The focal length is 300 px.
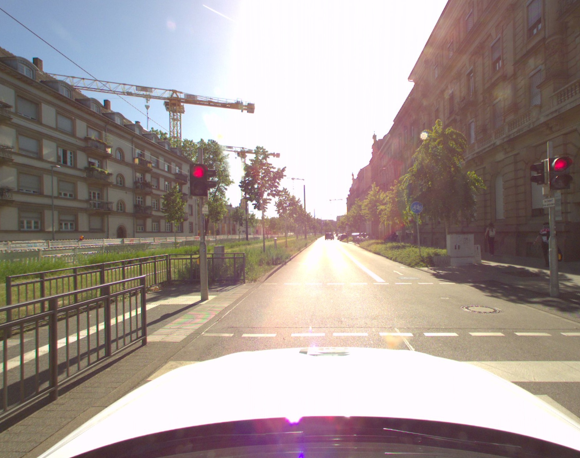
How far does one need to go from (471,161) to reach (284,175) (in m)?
12.9

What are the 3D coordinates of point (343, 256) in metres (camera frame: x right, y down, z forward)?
(3.87, 1.91, 21.12)

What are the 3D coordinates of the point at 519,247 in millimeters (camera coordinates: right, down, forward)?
(12347, 1013, 15057)

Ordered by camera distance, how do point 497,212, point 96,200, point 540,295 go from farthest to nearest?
point 96,200 → point 497,212 → point 540,295

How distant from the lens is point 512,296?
22.3ft

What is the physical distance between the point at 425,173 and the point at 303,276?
30.8 feet

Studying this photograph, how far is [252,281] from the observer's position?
33.0ft

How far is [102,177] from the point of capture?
35.6 metres

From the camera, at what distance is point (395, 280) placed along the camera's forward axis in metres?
9.78

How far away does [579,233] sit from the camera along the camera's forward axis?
11690 mm

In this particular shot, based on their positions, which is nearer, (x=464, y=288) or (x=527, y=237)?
(x=464, y=288)

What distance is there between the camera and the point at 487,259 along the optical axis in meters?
14.4

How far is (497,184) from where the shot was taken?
58.6 feet

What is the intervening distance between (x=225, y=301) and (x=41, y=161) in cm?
3107

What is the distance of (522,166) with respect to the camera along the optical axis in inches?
585

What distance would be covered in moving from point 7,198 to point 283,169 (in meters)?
23.2

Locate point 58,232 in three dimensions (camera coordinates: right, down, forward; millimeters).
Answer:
(-21455, 412, 30889)

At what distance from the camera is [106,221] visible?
36865mm

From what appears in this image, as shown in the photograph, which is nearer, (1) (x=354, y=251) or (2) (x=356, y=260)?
(2) (x=356, y=260)

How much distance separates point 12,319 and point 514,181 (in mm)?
20032

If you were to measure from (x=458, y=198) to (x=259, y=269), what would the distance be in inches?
388

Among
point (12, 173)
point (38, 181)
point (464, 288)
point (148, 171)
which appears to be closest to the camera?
point (464, 288)

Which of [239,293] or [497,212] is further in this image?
[497,212]
